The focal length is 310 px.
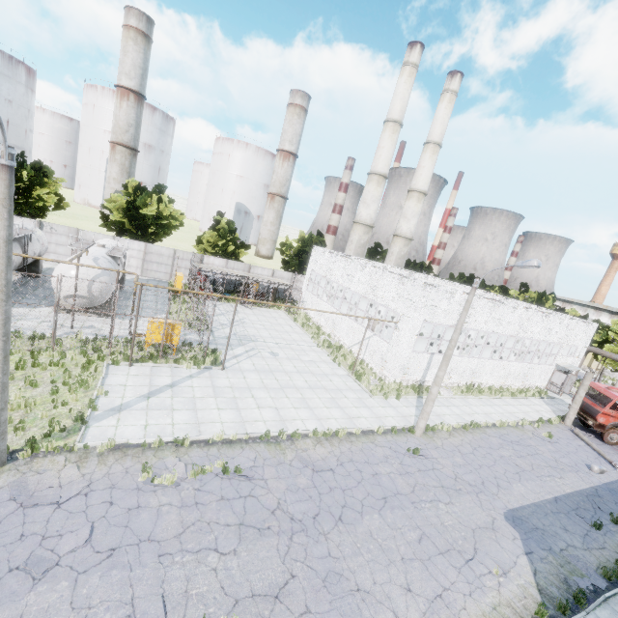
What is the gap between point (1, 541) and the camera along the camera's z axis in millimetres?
7445

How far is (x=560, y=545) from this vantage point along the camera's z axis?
12.1 metres

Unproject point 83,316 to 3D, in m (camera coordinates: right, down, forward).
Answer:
(-14.98, 0.48, 20.53)

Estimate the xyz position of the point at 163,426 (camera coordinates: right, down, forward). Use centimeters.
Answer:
(-593, 479, 1262)

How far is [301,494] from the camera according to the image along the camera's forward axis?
11.1 m

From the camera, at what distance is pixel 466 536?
11258 millimetres

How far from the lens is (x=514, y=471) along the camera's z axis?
1614cm

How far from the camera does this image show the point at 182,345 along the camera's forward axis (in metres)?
19.6

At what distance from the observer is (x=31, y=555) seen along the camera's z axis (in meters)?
7.32

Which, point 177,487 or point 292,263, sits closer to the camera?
point 177,487

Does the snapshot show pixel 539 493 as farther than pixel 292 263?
No

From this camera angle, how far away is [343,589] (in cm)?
841

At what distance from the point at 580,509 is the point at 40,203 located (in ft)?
149

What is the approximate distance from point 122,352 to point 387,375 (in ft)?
57.1

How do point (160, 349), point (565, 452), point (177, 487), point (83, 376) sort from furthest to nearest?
1. point (565, 452)
2. point (160, 349)
3. point (83, 376)
4. point (177, 487)

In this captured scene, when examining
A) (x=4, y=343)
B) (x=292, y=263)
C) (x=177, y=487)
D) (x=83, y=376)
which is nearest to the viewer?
(x=4, y=343)

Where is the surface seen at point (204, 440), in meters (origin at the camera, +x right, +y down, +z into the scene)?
(-4.21, 5.30, 12.43)

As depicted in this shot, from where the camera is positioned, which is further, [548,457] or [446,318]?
[446,318]

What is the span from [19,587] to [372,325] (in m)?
22.5

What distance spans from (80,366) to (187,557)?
11.2 m

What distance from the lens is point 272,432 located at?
13.9m

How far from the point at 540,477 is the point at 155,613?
18.3 metres

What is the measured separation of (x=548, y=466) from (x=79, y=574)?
71.5ft
